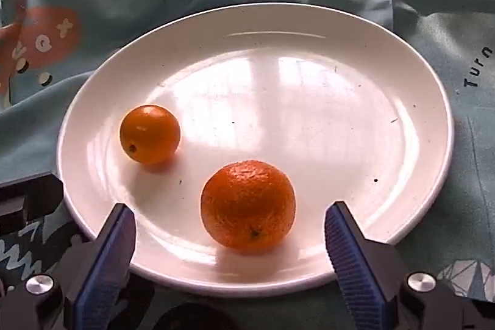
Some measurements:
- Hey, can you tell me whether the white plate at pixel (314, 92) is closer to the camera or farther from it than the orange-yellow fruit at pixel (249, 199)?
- farther
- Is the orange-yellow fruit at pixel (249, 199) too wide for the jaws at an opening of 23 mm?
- yes
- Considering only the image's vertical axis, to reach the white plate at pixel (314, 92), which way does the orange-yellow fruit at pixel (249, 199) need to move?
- up
